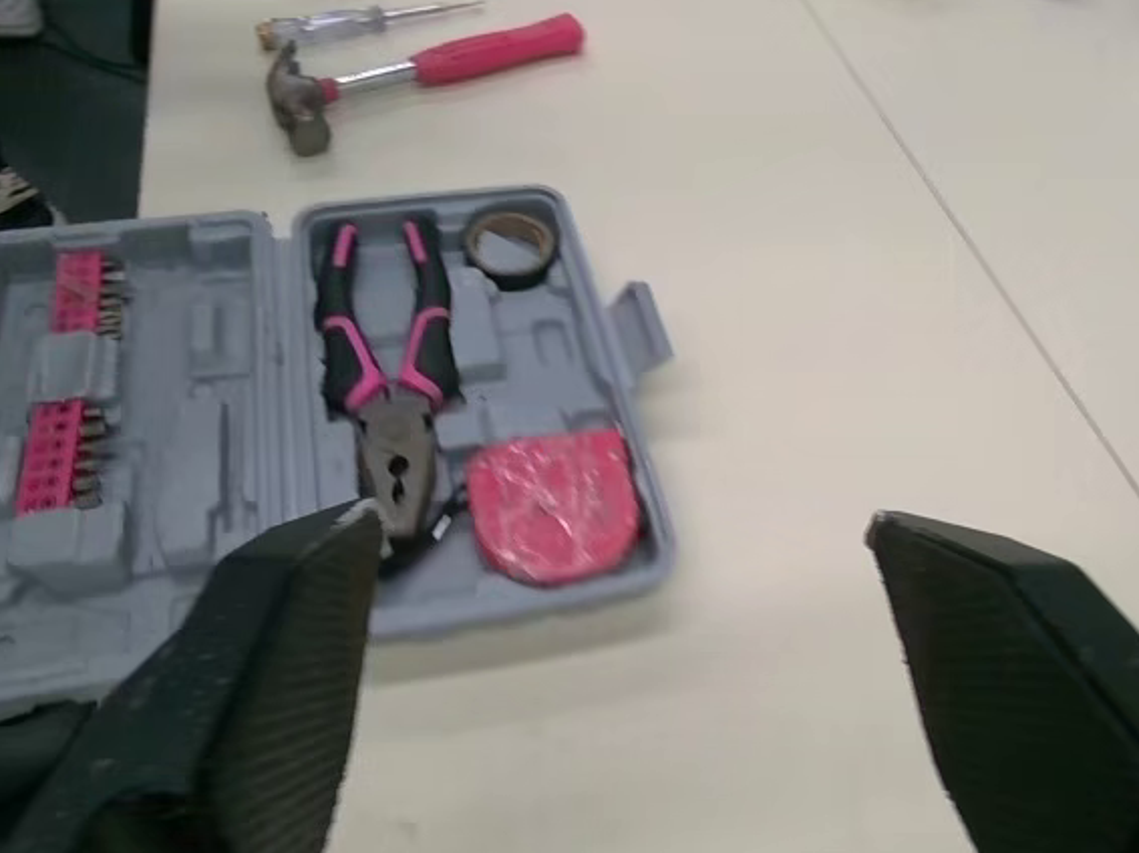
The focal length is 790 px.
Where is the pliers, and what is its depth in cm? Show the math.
Position in the image: (395, 413)
Edge pixels: (323, 387), (457, 372)
Size in the image = √((457 - 323)² + (387 - 372)²) = 135 px
Physical size ≈ 5.0 cm
Depth = focal length × physical size / size in the image = 790 × 5.0 / 135 = 29.3 cm
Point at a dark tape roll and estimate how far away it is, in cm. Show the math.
Position in the image: (502, 222)
Edge pixels: (464, 238), (554, 261)
Size in the image = √((554 - 464)² + (261 - 238)²) = 93 px
Physical size ≈ 4.1 cm
Depth = focal length × physical size / size in the image = 790 × 4.1 / 93 = 34.8 cm
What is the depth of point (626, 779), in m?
0.242
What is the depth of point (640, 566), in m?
0.266
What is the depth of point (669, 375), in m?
0.327
